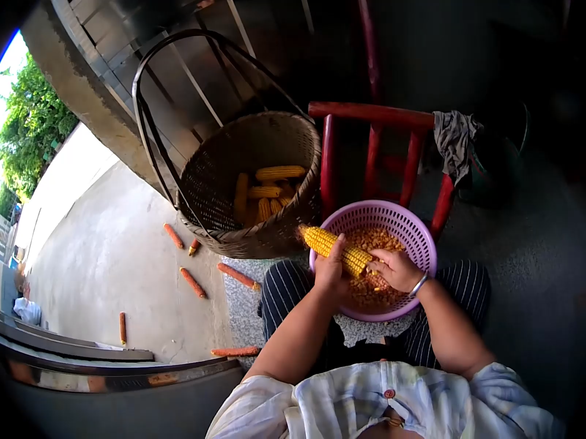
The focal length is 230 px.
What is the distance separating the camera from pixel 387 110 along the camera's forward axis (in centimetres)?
39.5

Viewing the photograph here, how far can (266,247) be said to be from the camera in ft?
1.95

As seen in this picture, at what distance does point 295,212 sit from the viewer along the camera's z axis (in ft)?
1.79

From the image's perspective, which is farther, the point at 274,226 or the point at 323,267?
the point at 274,226

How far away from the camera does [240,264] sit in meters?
0.94

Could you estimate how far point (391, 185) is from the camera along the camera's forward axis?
506 millimetres

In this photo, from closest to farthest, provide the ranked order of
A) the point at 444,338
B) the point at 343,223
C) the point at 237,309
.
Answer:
1. the point at 444,338
2. the point at 343,223
3. the point at 237,309

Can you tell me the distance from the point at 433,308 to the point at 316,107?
45.2 centimetres

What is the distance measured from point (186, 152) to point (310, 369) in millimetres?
855

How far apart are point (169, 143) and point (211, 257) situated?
1.797 ft

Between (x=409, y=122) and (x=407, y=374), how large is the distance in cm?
44.5

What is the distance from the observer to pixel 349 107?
418mm

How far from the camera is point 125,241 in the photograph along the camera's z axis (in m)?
1.20

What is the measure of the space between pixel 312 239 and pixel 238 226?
0.58 m

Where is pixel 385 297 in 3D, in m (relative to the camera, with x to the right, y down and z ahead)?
(0.225, 0.196, 0.502)

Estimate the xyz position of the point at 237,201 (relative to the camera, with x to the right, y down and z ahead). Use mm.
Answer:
(-239, -76, 944)

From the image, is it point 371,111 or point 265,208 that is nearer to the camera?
point 371,111

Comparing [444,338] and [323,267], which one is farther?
[323,267]

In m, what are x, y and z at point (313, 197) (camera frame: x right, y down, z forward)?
(0.052, -0.055, 0.576)

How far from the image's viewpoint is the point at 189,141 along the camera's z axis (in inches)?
31.38

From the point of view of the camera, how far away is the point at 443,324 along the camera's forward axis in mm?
276

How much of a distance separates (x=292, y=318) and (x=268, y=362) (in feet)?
0.29

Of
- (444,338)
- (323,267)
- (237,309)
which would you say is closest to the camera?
(444,338)
